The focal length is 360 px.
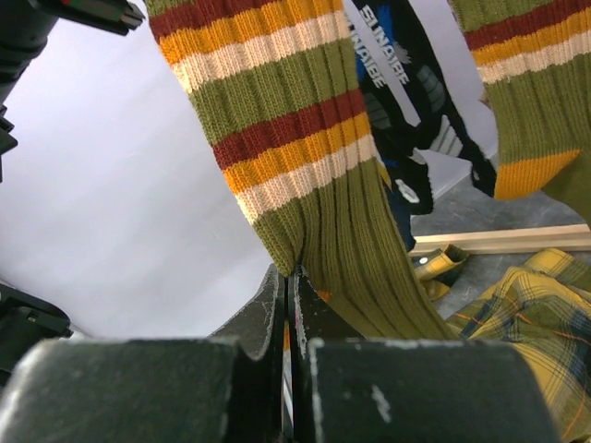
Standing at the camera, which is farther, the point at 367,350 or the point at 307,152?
the point at 307,152

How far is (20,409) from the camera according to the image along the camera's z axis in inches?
1.18

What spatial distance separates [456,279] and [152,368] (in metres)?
0.57

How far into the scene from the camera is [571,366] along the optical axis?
0.29 m

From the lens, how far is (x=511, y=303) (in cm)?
36.8

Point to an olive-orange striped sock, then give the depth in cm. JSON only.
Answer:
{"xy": [305, 176], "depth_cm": 12.8}

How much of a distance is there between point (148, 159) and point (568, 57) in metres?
0.57

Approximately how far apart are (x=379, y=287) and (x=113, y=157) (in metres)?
0.56

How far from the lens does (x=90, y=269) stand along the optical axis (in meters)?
0.65

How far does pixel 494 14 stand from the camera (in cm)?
15.7

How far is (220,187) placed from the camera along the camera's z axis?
0.65 m

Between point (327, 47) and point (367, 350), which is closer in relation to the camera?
point (367, 350)

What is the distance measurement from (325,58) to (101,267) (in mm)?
650

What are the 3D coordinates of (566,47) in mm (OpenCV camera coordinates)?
(120, -77, 157)

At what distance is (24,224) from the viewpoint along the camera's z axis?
58.2 cm

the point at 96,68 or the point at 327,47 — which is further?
the point at 96,68

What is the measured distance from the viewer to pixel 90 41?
511 mm

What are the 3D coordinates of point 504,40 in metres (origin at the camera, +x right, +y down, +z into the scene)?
(0.094, -0.081, 0.158)
